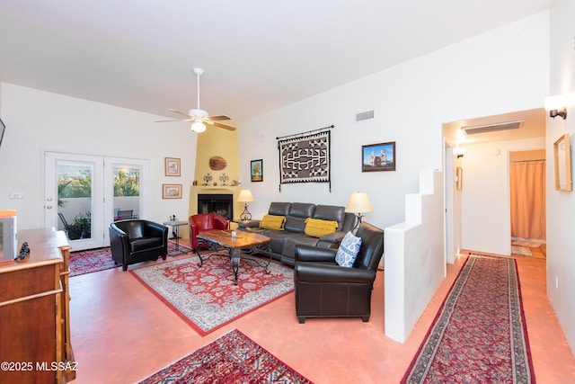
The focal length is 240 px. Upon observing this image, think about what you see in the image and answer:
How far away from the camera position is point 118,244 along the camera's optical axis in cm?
389

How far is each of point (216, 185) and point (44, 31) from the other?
4123 mm

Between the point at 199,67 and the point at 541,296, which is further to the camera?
the point at 199,67

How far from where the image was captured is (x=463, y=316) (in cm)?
247

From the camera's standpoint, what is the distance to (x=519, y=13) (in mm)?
2715

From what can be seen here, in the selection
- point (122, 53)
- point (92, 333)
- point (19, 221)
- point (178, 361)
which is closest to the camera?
point (178, 361)

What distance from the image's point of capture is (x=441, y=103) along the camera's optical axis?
11.1ft

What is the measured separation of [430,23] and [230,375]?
13.3ft

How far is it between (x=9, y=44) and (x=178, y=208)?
4.06m

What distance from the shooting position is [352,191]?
4.45 meters

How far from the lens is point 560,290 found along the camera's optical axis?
231 cm

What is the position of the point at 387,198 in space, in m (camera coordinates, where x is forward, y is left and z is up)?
(4.00, -1.67, -0.10)

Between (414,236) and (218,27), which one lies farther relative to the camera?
(218,27)

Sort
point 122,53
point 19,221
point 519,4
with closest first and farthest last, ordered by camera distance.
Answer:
point 519,4 → point 122,53 → point 19,221

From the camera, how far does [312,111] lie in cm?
503

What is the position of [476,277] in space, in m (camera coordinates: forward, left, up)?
(3.53, -2.77, -1.25)

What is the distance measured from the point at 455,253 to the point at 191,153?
6538 mm

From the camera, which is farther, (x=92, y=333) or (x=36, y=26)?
(x=36, y=26)

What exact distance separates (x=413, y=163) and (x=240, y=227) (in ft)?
11.4

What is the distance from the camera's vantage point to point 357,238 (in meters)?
2.53

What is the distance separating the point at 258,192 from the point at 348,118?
9.65ft

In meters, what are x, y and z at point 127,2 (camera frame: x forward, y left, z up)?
(2.44, 1.63, 1.93)

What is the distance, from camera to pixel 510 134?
4.10 meters
